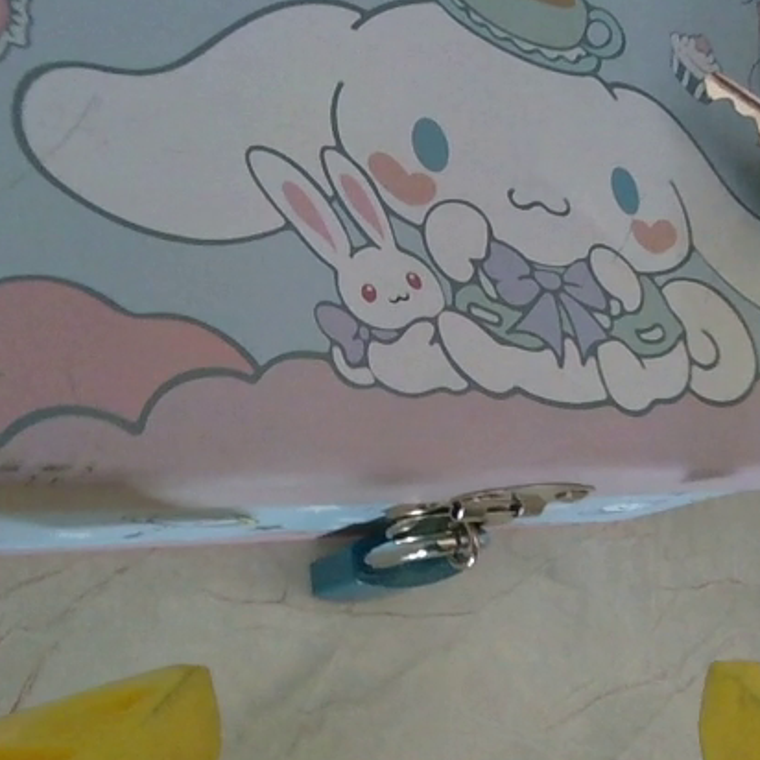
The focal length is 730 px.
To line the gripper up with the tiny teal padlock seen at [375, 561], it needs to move 1.4 centimeters to the left.
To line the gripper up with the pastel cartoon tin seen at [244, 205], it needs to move 2.4 centimeters to the left.
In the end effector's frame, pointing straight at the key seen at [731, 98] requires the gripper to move up.
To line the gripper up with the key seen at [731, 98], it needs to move 5.2 centimeters to the right.
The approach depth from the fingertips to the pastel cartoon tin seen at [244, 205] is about 1.6 centimeters.
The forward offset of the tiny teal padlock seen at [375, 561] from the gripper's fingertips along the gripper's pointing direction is 3.4 centimeters.
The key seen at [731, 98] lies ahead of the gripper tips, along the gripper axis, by 8.1 centimeters.
